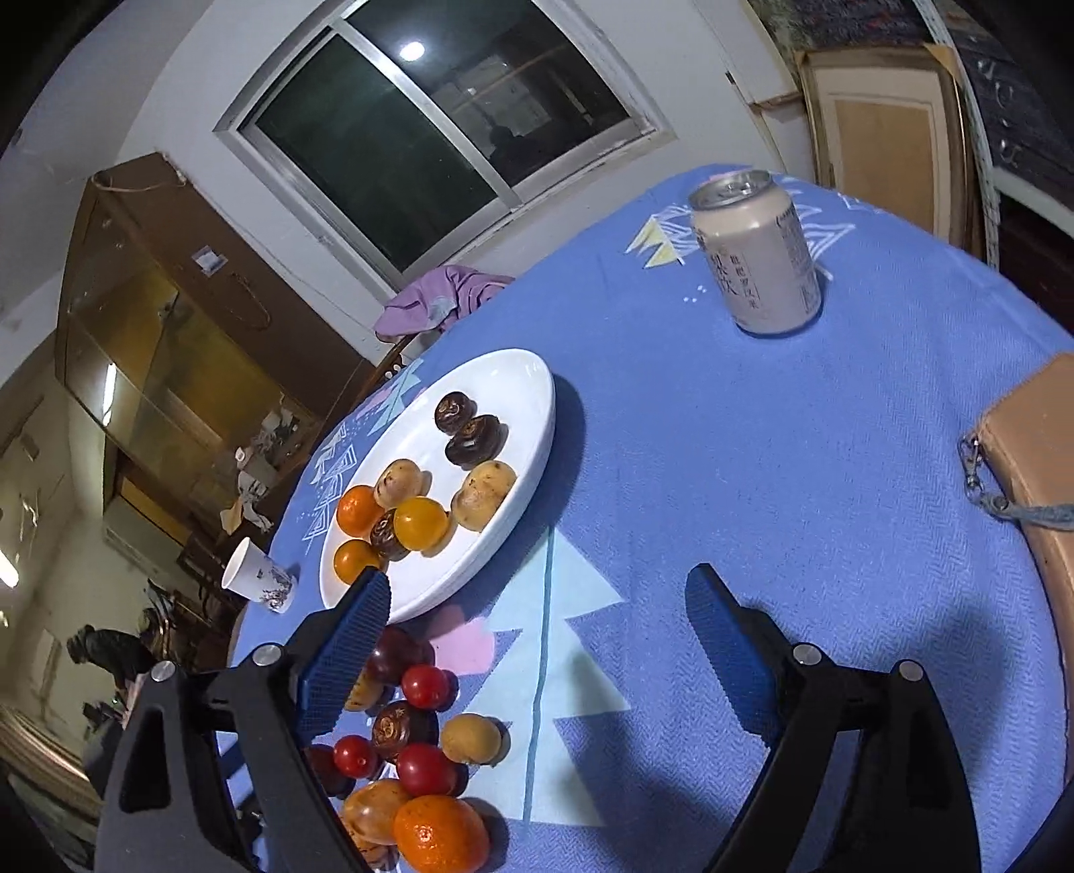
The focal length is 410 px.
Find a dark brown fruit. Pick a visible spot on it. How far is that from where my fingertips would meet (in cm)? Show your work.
Where the fingertips would meet: pixel (543, 571), depth ~ 12.9 cm
Dark brown fruit: pixel (456, 407), depth ~ 35.9 cm
Forward = object depth - fingertip depth = 35.9 - 12.9 = 23.0 cm
Right of the fingertips ~ -7.4 cm
Down from the fingertips ~ -8.0 cm
Distance = sqrt(forward**2 + right**2 + down**2) = sqrt(23.0**2 + (-7.4)**2 + (-8.0)**2) = 25.5 cm
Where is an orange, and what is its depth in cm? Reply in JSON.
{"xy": [360, 510], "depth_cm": 32.4}
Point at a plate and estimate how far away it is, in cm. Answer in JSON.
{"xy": [509, 383], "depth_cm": 34.1}
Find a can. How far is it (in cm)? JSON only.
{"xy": [747, 225], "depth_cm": 16.7}
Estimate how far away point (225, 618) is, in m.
1.587
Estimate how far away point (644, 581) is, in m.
0.179
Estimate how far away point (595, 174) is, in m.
1.088
